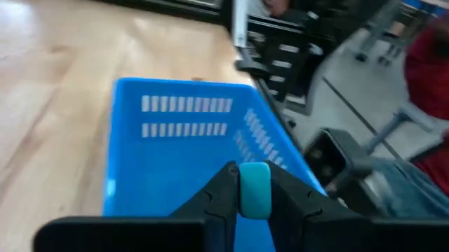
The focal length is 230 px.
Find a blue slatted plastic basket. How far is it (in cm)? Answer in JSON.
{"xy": [191, 125], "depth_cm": 19.6}
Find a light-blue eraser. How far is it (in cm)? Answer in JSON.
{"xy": [255, 206], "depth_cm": 8.5}
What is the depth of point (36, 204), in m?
0.139
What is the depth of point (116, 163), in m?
0.102
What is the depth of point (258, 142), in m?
0.186
